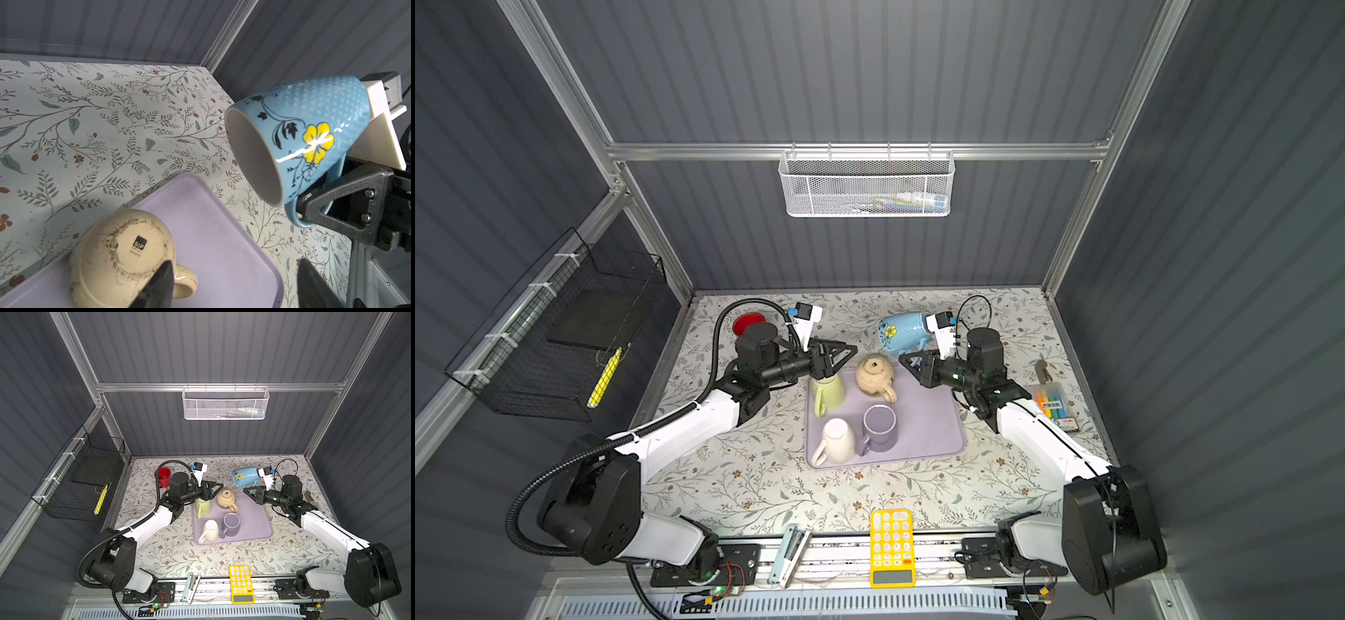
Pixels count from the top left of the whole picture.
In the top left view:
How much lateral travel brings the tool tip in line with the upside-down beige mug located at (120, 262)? 99 millimeters left
